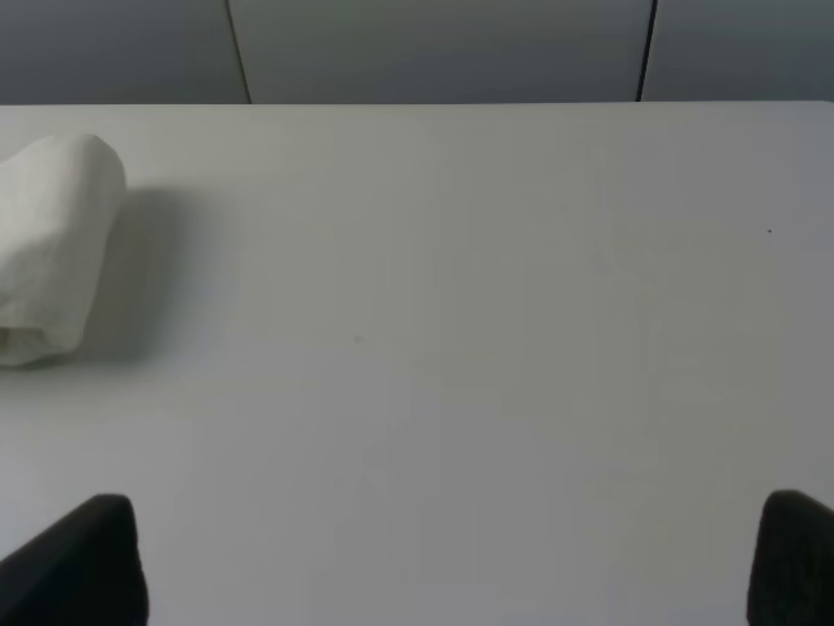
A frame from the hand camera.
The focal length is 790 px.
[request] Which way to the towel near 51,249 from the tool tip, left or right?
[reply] Left.
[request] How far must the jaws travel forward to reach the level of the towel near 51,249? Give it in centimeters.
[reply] Around 35.3 cm.
